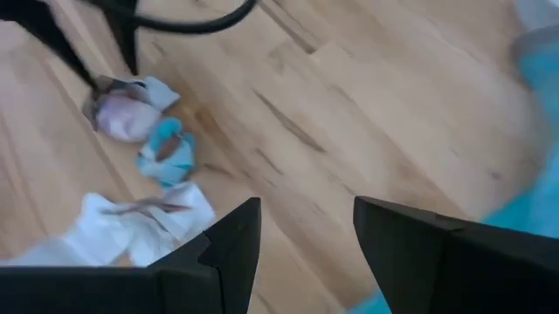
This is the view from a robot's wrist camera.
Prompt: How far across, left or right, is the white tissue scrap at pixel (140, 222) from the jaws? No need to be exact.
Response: 5 inches to the left

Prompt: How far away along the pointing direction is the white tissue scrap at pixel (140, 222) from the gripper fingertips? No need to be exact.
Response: ~4 inches

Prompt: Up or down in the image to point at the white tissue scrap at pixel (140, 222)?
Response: Down

